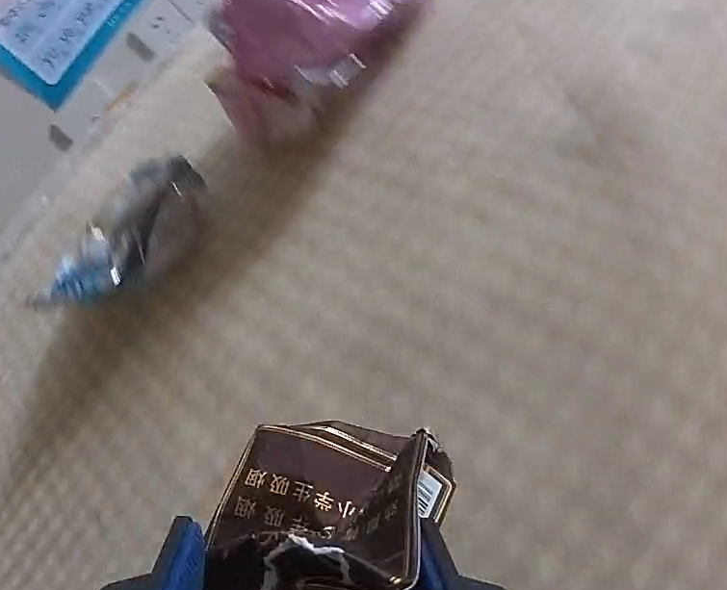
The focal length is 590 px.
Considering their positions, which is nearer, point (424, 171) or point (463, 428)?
point (463, 428)

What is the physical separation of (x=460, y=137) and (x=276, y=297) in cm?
9.3

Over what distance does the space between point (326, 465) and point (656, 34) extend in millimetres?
214

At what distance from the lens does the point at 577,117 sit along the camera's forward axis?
0.202 metres

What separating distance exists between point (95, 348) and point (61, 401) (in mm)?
30

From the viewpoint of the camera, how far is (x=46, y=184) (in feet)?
1.245

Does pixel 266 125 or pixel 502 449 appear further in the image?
pixel 266 125

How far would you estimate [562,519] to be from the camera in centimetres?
13.7

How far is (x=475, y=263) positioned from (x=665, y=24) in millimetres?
143

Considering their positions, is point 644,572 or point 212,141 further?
point 212,141

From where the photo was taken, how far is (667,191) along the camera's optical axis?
172 mm

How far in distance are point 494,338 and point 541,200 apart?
52 mm

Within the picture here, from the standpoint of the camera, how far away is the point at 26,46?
58.0 cm

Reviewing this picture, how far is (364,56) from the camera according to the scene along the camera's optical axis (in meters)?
0.260

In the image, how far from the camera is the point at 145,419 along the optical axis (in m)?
0.216

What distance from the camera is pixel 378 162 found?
23.3 centimetres

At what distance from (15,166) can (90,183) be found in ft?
1.158

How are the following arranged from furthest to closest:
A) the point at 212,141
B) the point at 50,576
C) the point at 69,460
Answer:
the point at 212,141
the point at 69,460
the point at 50,576

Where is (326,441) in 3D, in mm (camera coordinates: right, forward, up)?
(-8, 134, -34)

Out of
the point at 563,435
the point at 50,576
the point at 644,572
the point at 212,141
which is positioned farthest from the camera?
the point at 212,141

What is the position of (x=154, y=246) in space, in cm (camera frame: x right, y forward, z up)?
(-8.7, 23.8, 2.2)

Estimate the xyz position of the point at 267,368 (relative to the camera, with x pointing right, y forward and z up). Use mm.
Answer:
(-33, 203, -25)

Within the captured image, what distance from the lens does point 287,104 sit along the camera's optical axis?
0.244 metres
